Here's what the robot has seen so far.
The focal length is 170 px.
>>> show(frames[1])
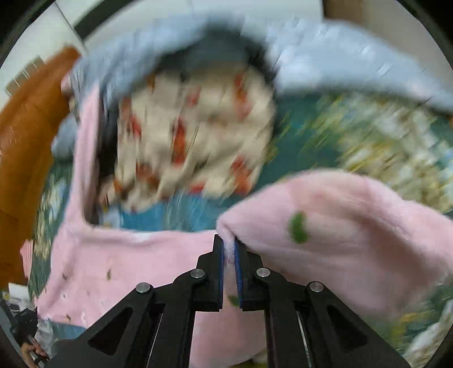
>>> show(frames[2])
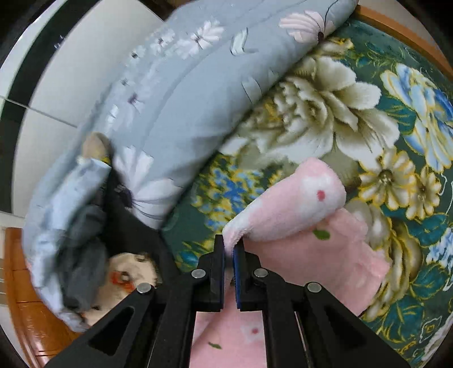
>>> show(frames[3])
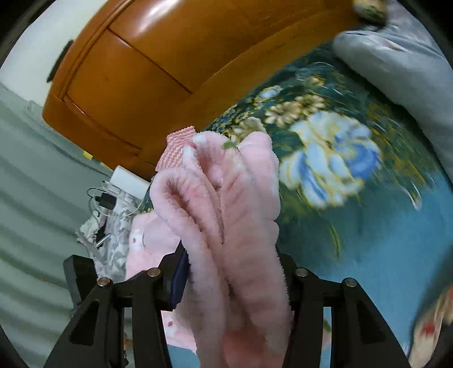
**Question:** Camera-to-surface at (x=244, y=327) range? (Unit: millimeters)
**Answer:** 78 mm.

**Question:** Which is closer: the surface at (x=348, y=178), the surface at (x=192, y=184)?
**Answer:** The surface at (x=192, y=184).

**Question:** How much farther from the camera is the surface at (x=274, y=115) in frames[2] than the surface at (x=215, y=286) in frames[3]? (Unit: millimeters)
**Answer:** 139 mm.

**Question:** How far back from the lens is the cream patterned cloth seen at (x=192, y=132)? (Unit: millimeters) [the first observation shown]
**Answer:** 234 mm.

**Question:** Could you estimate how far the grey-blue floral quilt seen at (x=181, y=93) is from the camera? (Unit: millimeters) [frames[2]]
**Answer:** 239 mm.

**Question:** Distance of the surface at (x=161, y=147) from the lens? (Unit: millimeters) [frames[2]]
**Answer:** 247 mm.

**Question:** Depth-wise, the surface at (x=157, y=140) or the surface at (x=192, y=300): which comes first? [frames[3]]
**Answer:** The surface at (x=192, y=300).

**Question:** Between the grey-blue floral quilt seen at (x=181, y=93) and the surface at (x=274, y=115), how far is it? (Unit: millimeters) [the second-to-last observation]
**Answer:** 149 mm.

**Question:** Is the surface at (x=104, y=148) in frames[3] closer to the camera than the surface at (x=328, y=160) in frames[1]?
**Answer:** Nope.

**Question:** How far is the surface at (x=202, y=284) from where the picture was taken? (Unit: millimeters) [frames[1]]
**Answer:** 70 mm.

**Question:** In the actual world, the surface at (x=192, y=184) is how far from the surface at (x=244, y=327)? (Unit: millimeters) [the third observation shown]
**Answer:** 92 mm.

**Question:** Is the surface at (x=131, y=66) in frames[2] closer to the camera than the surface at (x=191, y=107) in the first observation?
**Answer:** Nope.

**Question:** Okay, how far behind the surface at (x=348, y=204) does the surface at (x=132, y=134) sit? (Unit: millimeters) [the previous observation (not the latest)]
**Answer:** 134 mm.

